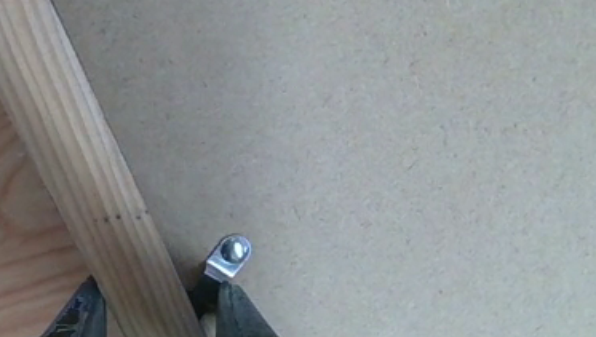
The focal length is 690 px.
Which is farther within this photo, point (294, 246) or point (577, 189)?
point (577, 189)

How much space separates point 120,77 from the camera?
0.428 feet

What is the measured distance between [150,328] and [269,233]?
0.108 feet

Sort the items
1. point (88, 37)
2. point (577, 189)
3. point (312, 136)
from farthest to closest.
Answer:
point (577, 189) > point (312, 136) > point (88, 37)

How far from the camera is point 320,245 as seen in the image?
0.517 feet

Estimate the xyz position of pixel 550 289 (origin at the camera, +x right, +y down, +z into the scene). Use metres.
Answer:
(0.062, 0.031, 0.186)

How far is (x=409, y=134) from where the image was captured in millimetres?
157

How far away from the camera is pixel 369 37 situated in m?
0.147

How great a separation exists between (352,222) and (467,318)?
0.044 metres

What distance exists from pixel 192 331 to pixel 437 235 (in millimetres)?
62

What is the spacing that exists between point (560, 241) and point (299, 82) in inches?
3.22

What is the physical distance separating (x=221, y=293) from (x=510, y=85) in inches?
3.11

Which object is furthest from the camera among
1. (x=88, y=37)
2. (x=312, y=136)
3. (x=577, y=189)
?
(x=577, y=189)

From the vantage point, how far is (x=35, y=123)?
0.120 metres

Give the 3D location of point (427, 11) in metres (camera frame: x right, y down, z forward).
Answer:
(0.025, -0.032, 0.151)

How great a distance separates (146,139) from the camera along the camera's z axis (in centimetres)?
13.6

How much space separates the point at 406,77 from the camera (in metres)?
0.153

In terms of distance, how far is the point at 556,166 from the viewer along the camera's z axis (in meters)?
0.175

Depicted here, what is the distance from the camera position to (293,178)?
15.0 centimetres

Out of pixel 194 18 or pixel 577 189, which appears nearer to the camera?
pixel 194 18

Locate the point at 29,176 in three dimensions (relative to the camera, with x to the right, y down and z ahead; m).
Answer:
(-0.054, 0.001, 0.134)

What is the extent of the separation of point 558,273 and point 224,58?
10.4 centimetres

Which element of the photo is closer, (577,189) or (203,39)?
(203,39)
